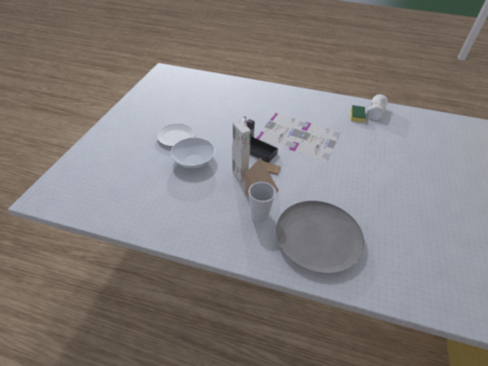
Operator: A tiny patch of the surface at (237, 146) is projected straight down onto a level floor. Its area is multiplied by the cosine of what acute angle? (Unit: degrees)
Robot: 90 deg.
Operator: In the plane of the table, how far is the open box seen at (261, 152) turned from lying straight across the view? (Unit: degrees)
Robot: 35 deg.
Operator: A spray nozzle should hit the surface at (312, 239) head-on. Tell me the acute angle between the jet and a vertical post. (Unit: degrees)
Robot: 0 deg.
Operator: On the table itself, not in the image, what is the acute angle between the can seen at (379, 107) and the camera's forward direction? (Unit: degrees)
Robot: 24 deg.
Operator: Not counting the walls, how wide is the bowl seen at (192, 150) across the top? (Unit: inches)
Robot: 6.0 in.
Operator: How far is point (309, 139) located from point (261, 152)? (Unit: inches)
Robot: 8.5 in.
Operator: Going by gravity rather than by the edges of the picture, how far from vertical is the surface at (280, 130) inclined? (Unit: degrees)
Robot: 90 deg.
